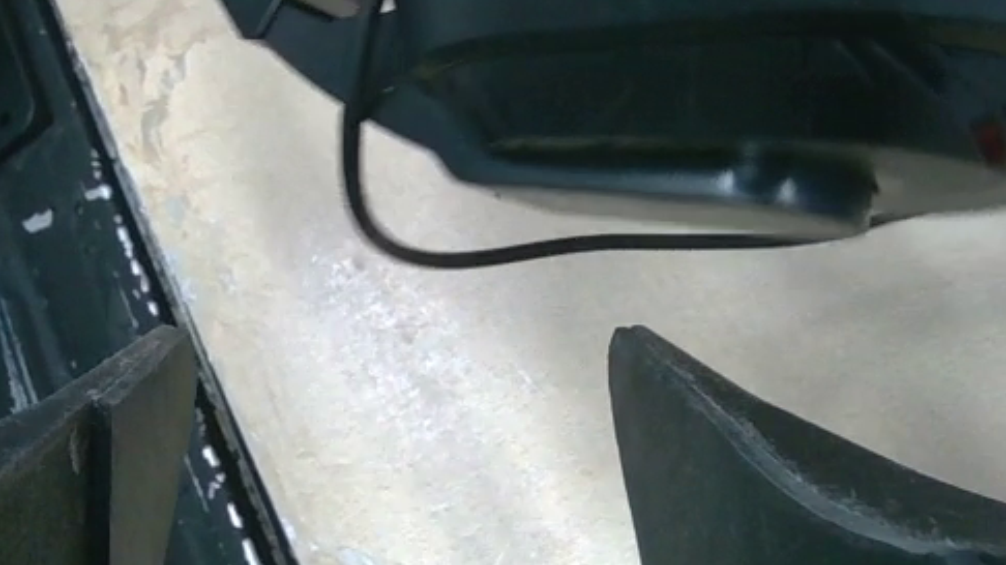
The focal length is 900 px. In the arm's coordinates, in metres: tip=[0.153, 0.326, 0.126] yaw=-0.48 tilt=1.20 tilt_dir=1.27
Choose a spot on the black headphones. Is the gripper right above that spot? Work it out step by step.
Black headphones: pixel (797, 19)
Going straight down, the gripper lands at: (574, 407)
Offset right in the image ≈ 0.064 m
Offset up in the image ≈ 0.015 m
Image right, in the arm's axes = (cos(yaw), sin(yaw)) = (cos(-0.48), sin(-0.48)) = (0.887, -0.462)
Image up, in the arm's axes = (-sin(yaw), cos(yaw)) = (0.462, 0.887)
Move = offset right × image right + offset up × image up = 0.064 × (0.887, -0.462) + 0.015 × (0.462, 0.887) = (0.064, -0.016) m
New position = tip + move = (0.153, 0.326) + (0.064, -0.016) = (0.217, 0.310) m
Length of the move = √(0.064² + (-0.016)²) = 0.066 m
Lined up (within 0.02 m)? 0.066 ≥ 0.02, so no
